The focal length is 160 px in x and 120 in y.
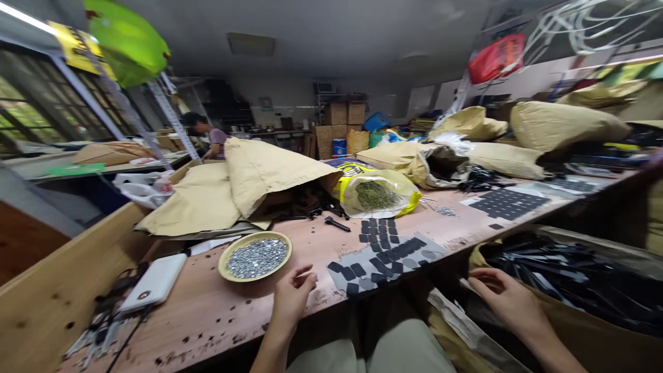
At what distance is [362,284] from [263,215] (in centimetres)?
43.2

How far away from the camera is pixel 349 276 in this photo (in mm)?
393

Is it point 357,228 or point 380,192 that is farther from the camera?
point 380,192

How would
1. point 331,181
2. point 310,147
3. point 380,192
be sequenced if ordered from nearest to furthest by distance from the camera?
point 331,181, point 380,192, point 310,147

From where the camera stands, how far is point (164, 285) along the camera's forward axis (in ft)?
1.181

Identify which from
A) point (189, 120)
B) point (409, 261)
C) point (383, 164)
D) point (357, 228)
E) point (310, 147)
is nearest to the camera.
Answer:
point (409, 261)

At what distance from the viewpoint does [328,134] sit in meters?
2.704

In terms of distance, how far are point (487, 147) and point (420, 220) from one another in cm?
92.8

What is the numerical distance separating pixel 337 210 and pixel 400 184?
0.980 feet

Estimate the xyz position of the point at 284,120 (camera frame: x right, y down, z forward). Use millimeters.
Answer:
(-981, -2127, 4035)

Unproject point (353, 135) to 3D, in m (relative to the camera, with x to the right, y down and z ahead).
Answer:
(0.480, -1.035, 2.606)

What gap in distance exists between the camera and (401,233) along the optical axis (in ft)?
1.731

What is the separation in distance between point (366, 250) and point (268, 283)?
274mm

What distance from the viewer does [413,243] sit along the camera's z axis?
0.482 metres

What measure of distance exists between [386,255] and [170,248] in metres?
0.654

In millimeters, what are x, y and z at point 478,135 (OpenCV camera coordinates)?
(1143, -484, 1199)

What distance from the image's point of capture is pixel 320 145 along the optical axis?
2898 millimetres

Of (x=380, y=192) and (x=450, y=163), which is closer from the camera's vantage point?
(x=380, y=192)

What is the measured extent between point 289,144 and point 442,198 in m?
4.106

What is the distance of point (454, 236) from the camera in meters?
0.513

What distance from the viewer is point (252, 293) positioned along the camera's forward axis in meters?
0.366

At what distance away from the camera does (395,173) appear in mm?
660

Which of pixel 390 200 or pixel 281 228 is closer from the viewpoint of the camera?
pixel 281 228
